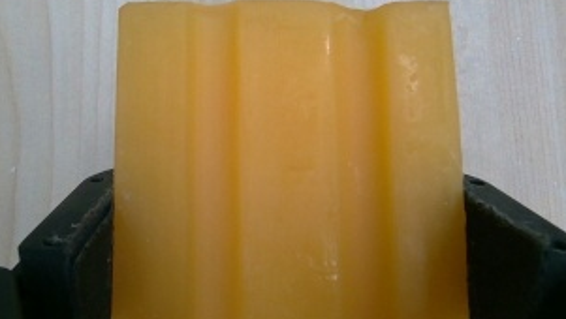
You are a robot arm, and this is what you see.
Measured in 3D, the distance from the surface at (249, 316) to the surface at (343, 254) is 0.020 m.
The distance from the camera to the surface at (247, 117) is 0.073 m.
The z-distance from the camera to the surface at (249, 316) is 0.071 m.
